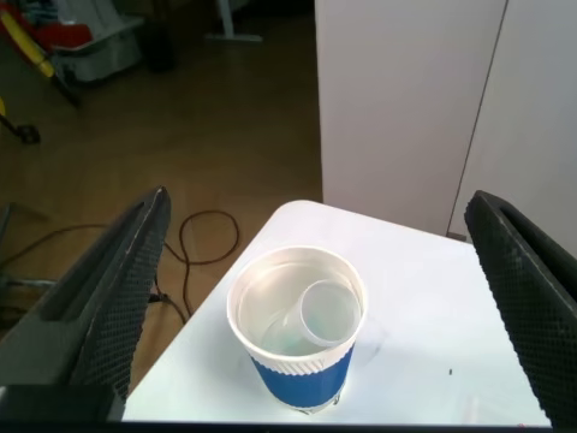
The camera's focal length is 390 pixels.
- If I'm looking through this camera, how far away is the blue-and-white paper cup located at 298,331? (in cm) Reply in plain English.
- Its depth is about 22.1 centimeters.
- Which is nearer to the camera, would you say: the point at 307,398 or the point at 48,126? Reply in plain English.
- The point at 307,398.
- Find the distance between the point at 178,98 and the camera. (in cm) Reply in plain English.
- I'd estimate 240.8 centimeters.
